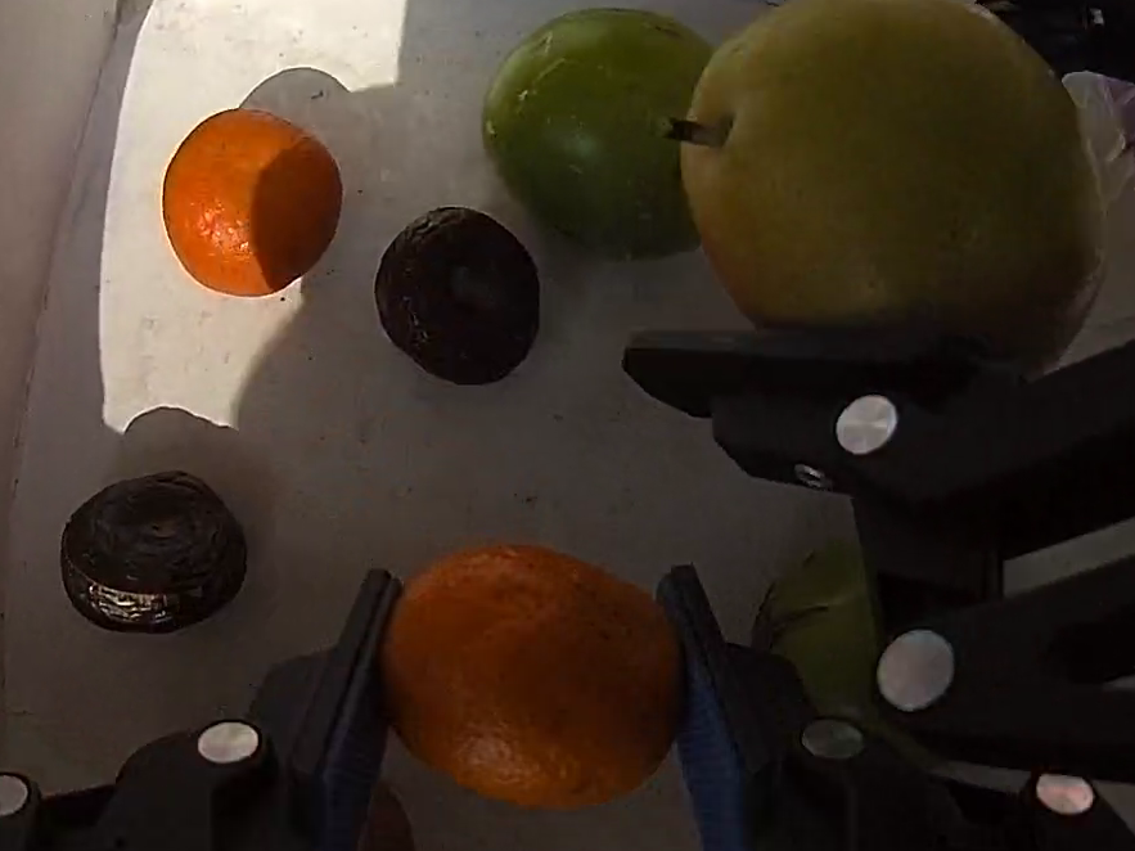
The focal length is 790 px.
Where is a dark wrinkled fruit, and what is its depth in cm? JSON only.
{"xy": [455, 287], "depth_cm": 17.6}
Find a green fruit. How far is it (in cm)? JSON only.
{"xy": [584, 100], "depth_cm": 16.1}
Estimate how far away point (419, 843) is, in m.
0.166
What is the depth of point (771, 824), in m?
0.068
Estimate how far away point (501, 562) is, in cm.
9.8
